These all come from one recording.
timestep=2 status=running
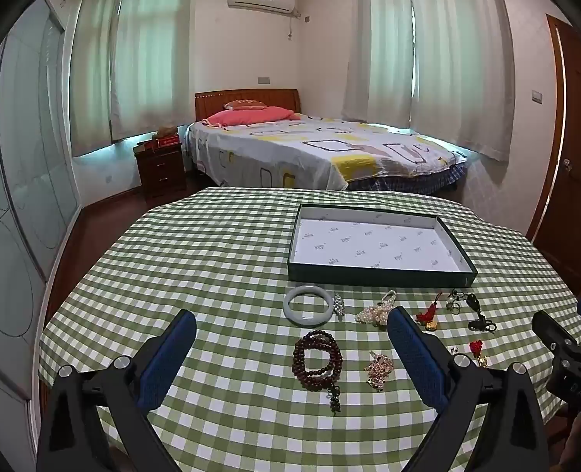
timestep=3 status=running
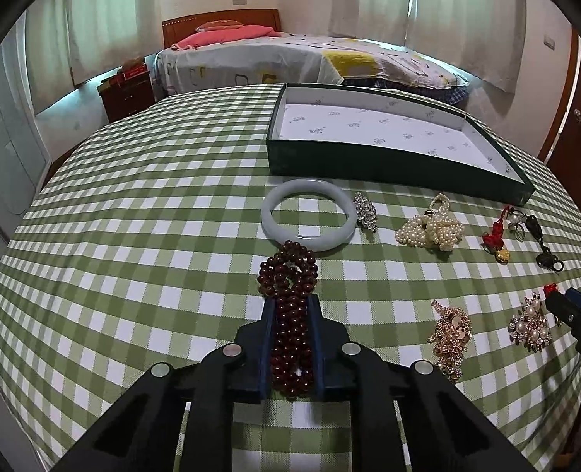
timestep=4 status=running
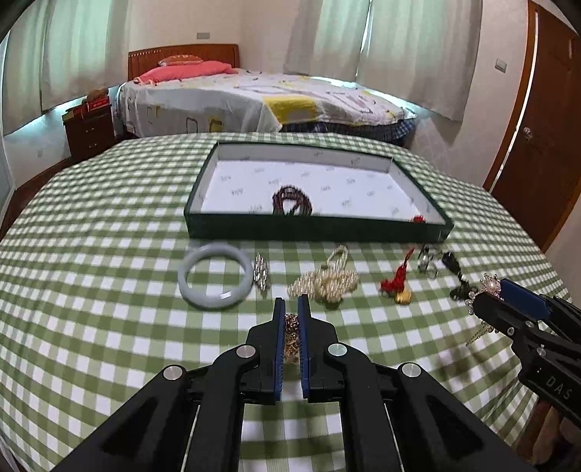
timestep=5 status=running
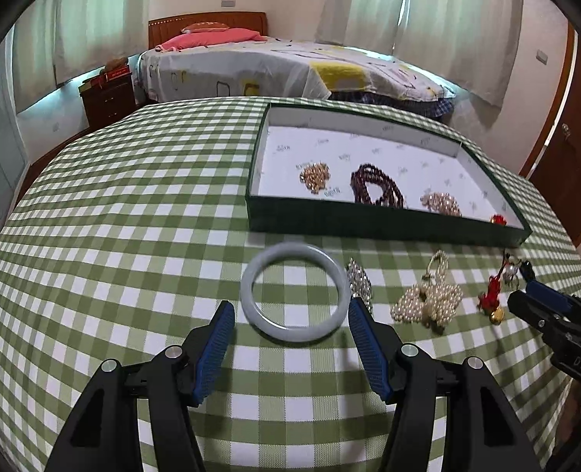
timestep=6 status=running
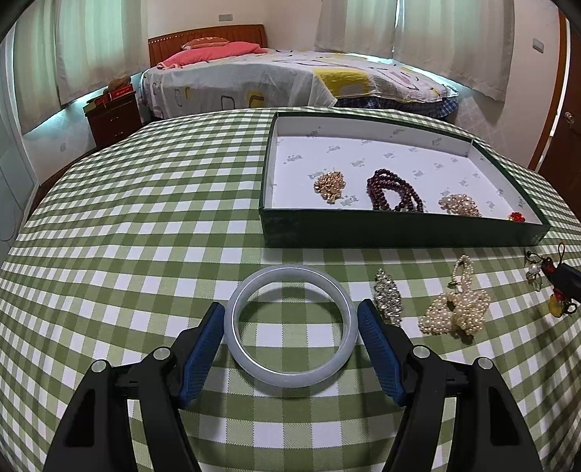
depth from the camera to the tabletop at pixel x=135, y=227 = 18.6 cm
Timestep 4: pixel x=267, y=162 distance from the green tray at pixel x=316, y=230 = 20.4 cm
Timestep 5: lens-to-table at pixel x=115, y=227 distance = 17.1 cm
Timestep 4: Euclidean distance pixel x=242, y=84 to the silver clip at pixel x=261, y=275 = 98.6 cm
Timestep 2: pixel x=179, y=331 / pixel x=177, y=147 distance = 224.5 cm
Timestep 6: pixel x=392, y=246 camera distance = 17.0 cm
